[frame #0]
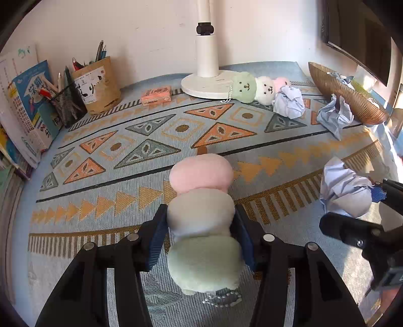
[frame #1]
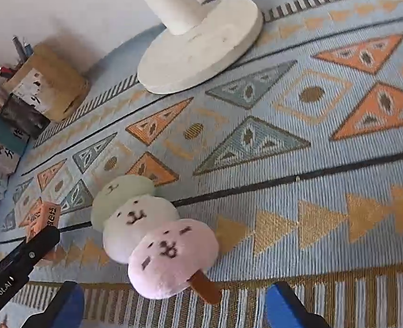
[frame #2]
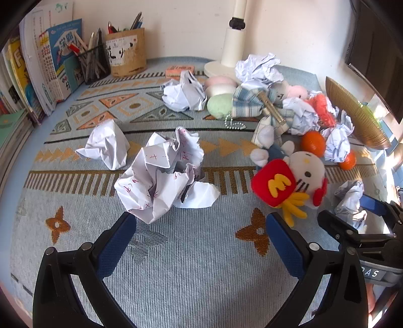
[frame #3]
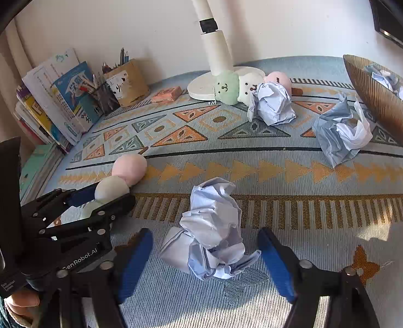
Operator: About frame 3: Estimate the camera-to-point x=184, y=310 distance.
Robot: The depth is 8.9 cm.
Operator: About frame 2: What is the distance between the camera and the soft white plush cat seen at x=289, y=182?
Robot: 11.4 cm from the camera.
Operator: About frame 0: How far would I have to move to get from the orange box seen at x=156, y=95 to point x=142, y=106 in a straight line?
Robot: Estimated: 3.7 cm.
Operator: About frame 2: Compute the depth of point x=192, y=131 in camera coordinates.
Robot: Approximately 18.5 cm.
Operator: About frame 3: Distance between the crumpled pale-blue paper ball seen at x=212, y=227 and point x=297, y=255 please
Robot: It's about 7.0 cm.
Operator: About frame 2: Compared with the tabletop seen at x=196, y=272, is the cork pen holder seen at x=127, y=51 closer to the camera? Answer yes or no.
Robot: No.
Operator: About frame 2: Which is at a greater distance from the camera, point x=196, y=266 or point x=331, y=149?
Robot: Point x=331, y=149 lies farther out.
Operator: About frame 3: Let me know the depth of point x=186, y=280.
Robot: Roughly 10.6 cm.
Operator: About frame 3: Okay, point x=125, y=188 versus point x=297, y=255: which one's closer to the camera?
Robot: Going with point x=297, y=255.
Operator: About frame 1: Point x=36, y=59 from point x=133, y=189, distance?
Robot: Straight line: 31.5 cm.
